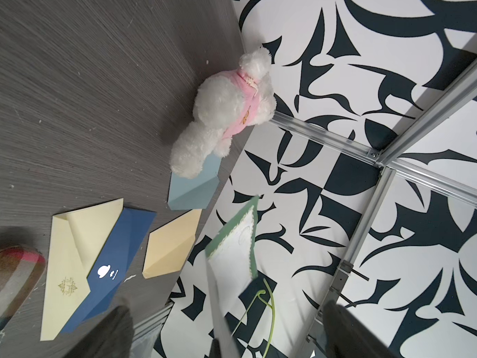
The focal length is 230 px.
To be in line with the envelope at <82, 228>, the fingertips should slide 0.212 meters to the left.
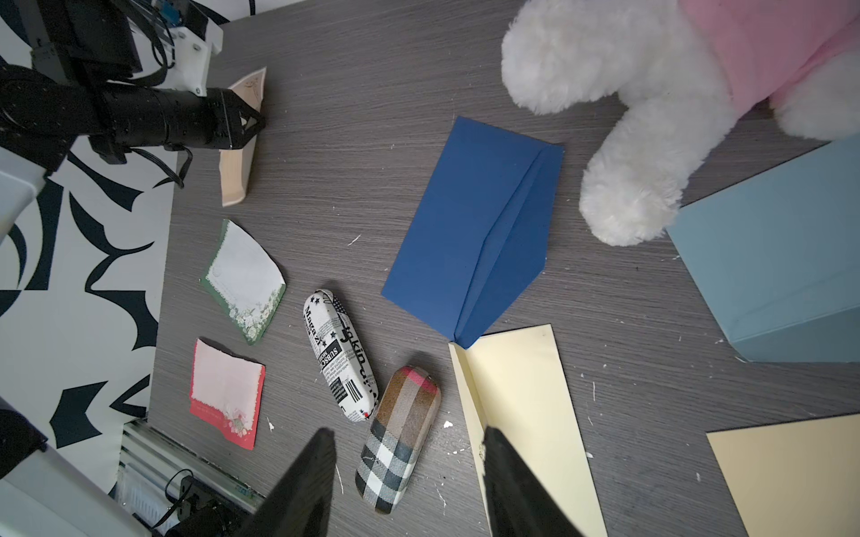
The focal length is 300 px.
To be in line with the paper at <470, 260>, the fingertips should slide 0.060 meters to the right.
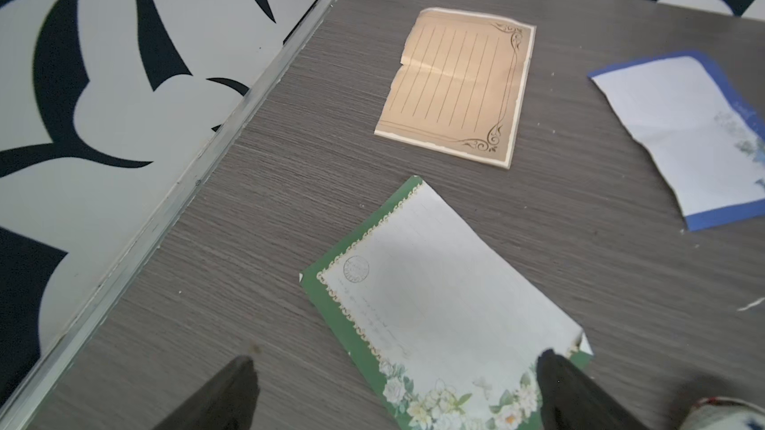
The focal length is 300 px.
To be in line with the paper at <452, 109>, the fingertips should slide 0.058 meters to the right.
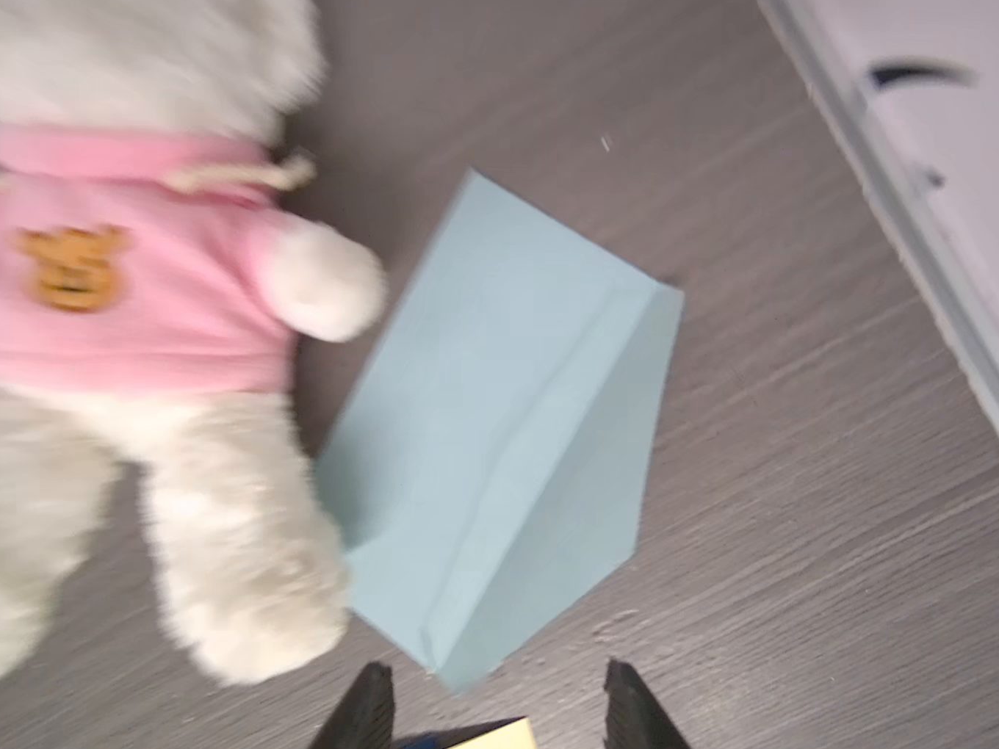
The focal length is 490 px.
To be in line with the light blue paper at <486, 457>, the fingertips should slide 0.012 meters to the left.
